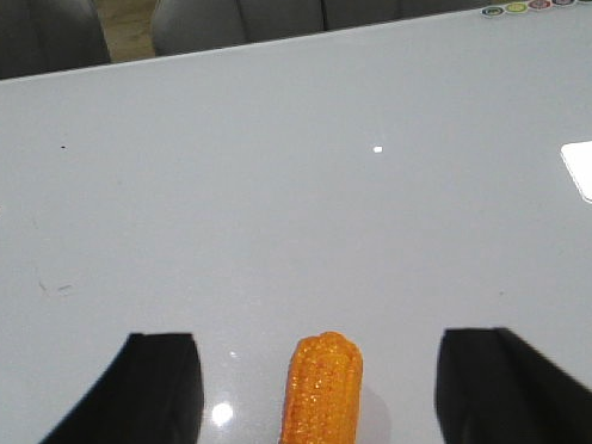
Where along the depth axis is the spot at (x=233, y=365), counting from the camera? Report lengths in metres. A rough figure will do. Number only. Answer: 0.42
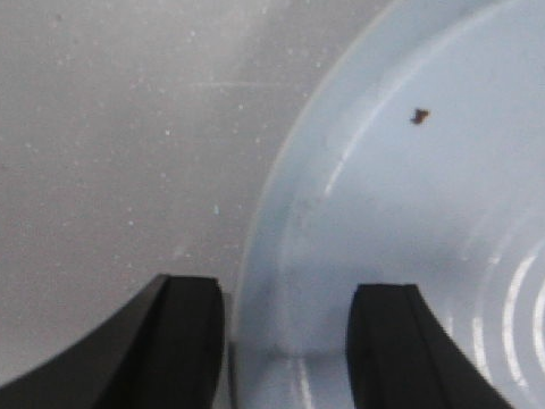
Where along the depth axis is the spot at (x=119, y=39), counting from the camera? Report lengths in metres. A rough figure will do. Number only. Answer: 0.12
